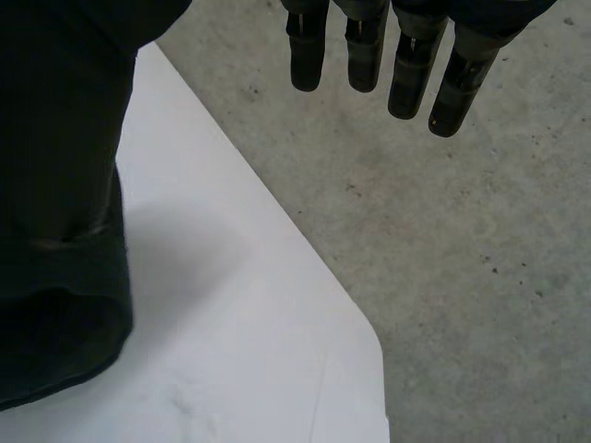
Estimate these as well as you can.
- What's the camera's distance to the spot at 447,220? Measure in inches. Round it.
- About 21 inches
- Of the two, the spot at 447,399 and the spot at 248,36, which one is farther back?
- The spot at 447,399
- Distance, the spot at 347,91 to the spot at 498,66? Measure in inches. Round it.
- About 8 inches
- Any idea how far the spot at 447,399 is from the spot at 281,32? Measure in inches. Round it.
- About 26 inches
